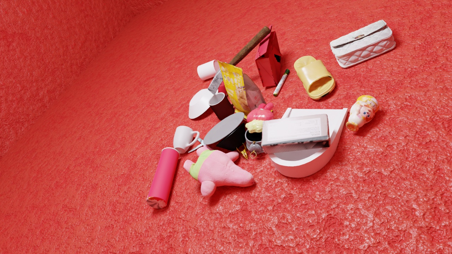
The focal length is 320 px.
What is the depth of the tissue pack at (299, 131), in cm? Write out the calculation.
Endpoints: (262, 137), (328, 130)
Real size ≈ 18.5 cm
Apparent size = √((328 − 262)² + (137 − 130)²) = 66 px
Distance = focal length × real size / apparent size = 320 × 18.5 / 66 = 89.7 cm
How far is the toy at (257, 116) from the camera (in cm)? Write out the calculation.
Endpoints: (272, 103), (248, 131)
Real size ≈ 11.8 cm
Apparent size = √((272 − 248)² + (131 − 103)²) = 37 px
Distance = focal length × real size / apparent size = 320 × 11.8 / 37 = 102.1 cm
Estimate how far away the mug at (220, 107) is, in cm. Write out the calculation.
Endpoints: (214, 95), (228, 116)
Real size ≈ 10.0 cm
Apparent size = √((228 − 214)² + (116 − 95)²) = 25 px
Distance = focal length × real size / apparent size = 320 × 10.0 / 25 = 128.0 cm
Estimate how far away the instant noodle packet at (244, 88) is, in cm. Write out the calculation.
Endpoints: (219, 61), (252, 110)
Real size ≈ 20.8 cm
Apparent size = √((252 − 219)² + (110 − 61)²) = 59 px
Distance = focal length × real size / apparent size = 320 × 20.8 / 59 = 112.8 cm
